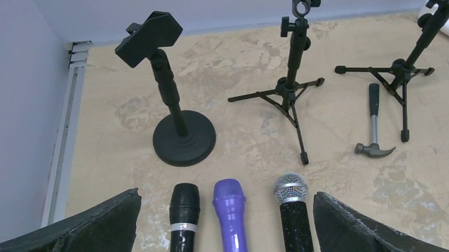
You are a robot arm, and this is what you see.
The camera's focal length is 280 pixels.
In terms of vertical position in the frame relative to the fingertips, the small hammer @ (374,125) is further up.
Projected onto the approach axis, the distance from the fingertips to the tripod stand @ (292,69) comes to 29.4 cm.
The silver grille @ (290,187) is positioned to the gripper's right.
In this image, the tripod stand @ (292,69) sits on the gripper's right.
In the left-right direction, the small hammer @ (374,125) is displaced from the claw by 24.5 cm to the right.
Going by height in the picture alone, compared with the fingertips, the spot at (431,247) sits lower.
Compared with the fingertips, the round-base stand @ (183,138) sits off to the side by 9.2 cm to the left.
